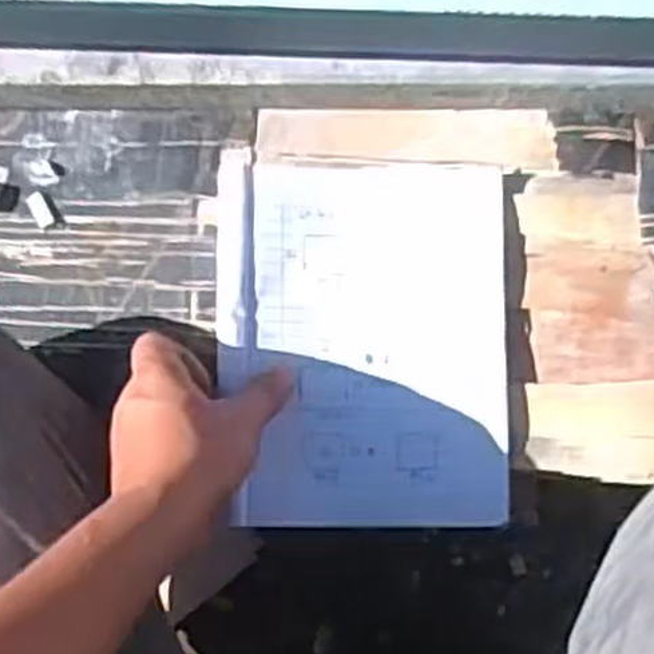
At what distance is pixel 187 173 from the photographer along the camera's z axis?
0.64 m

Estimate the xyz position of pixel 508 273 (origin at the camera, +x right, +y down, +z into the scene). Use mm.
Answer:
(102, -30, 593)

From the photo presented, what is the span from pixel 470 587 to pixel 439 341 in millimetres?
192

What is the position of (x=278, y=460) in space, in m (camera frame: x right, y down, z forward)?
(-0.026, 0.073, 0.578)

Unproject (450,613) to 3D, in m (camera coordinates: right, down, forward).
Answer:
(0.081, 0.187, 0.688)

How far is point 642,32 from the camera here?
0.54 metres

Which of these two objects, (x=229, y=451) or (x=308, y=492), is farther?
(x=308, y=492)

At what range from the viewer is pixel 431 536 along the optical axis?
690mm

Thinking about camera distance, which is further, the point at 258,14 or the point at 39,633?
the point at 258,14

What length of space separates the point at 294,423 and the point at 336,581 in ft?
0.53

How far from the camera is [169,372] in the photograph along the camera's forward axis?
53.0 centimetres

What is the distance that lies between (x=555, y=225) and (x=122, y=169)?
26.1cm

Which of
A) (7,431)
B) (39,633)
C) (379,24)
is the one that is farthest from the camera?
(379,24)

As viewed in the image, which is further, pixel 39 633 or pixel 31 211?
pixel 31 211

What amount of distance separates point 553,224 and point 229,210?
18.4 cm

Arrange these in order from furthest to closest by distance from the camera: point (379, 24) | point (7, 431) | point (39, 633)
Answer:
1. point (379, 24)
2. point (7, 431)
3. point (39, 633)

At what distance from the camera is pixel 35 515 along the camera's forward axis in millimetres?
490

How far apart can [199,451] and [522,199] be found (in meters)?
0.25

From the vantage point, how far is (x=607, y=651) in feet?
1.36

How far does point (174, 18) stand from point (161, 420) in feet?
0.74

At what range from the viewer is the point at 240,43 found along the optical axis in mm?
582

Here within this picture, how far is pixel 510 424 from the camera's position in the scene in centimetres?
58.3

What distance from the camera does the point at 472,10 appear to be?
549 millimetres
